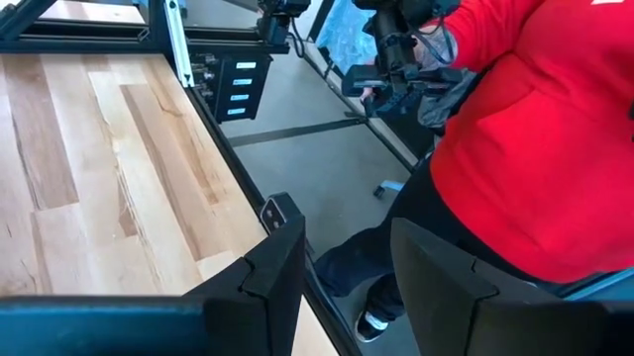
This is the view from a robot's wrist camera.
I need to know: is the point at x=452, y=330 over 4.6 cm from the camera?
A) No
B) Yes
B
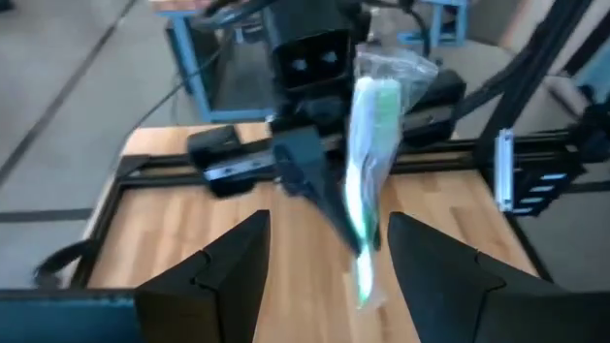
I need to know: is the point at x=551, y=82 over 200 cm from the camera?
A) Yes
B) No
A
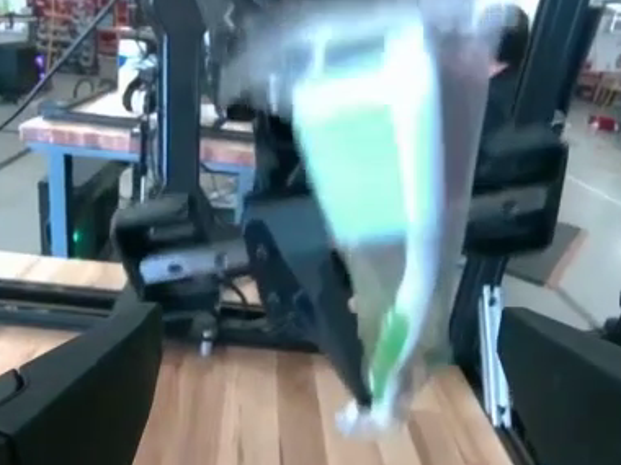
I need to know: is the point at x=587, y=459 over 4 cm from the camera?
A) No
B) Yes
B
